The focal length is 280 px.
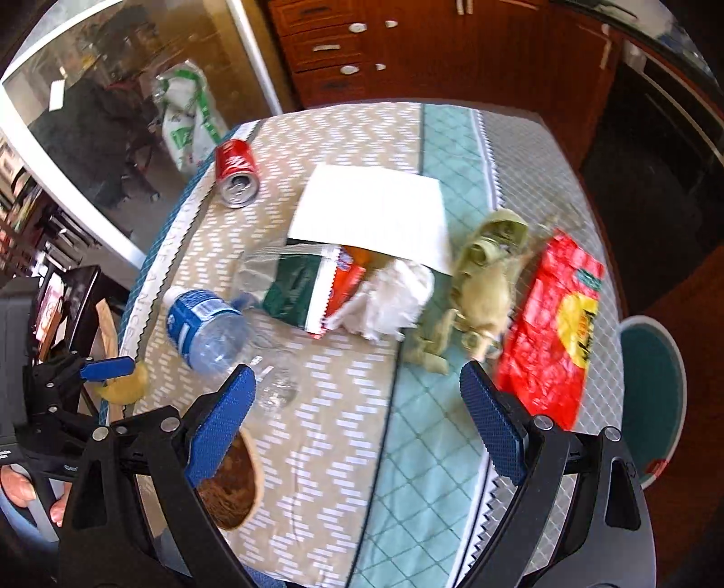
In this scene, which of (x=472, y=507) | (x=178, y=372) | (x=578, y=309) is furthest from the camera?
(x=178, y=372)

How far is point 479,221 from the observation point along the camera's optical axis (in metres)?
0.252

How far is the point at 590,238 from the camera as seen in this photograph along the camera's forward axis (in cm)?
22.1

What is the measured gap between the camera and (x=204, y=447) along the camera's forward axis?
6.4 centimetres

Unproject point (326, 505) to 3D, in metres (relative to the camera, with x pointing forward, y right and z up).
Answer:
(0.165, -0.025, -0.163)

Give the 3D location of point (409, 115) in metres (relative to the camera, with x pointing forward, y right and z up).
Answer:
(0.348, 0.074, 0.260)

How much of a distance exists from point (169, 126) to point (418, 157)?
111.3 centimetres

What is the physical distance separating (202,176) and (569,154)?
1227 mm

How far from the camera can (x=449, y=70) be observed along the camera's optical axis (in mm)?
903

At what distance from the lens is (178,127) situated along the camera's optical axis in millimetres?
813

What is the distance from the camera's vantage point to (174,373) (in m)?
0.230

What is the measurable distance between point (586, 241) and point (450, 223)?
0.519ft

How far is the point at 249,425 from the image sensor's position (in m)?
0.200

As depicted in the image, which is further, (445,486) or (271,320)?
(271,320)

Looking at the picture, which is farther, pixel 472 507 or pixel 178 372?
pixel 178 372

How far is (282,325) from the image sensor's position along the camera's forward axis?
0.774ft

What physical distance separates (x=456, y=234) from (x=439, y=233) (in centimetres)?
2.3
